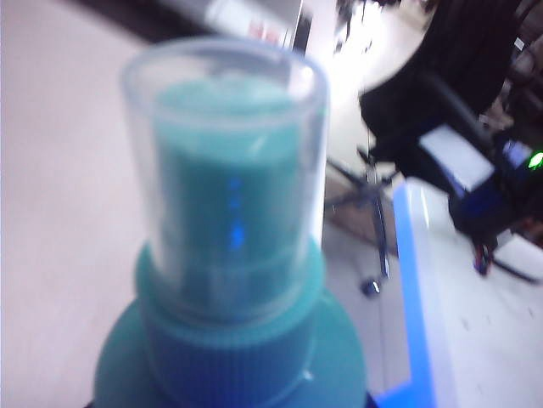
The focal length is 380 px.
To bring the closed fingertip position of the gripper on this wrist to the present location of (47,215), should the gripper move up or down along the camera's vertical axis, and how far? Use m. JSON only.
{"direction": "up", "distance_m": 0.033}

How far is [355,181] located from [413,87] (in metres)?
0.48

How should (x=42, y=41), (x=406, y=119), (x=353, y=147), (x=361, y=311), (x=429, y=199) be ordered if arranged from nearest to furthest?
(x=42, y=41) < (x=429, y=199) < (x=406, y=119) < (x=361, y=311) < (x=353, y=147)

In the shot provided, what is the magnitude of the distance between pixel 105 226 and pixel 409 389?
0.821 feet

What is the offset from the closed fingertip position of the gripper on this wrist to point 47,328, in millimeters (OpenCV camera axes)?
(-90, 15, 72)

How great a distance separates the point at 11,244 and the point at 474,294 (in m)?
0.38

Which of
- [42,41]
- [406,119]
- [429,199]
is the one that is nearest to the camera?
[42,41]

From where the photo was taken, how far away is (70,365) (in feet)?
0.54

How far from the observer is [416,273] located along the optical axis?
0.36 m

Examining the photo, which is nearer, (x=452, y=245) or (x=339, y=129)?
(x=452, y=245)

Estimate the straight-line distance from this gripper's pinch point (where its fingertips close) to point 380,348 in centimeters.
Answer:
135.7

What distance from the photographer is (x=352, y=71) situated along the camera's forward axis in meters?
2.22

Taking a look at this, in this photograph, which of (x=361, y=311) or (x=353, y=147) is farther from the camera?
(x=353, y=147)

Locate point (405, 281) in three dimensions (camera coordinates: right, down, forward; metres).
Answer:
(0.119, 0.072, 0.362)

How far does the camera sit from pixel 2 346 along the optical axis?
6.08 inches

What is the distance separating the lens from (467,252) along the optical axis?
1.388 feet

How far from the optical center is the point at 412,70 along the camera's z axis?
1004 millimetres

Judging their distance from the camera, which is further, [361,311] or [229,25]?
[361,311]

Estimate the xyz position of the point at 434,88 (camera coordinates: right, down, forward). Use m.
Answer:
(0.378, -0.281, 0.937)

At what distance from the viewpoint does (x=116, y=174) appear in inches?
9.15

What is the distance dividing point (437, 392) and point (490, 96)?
0.91 m

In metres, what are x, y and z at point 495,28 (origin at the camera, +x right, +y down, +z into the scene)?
(0.492, -0.400, 0.875)

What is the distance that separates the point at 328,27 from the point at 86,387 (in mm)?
550

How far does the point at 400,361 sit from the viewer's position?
52.40 inches

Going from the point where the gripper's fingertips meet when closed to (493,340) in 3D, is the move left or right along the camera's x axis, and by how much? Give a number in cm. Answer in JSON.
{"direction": "right", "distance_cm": 20.7}

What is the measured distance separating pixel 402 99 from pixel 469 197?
686 millimetres

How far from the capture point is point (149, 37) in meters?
0.33
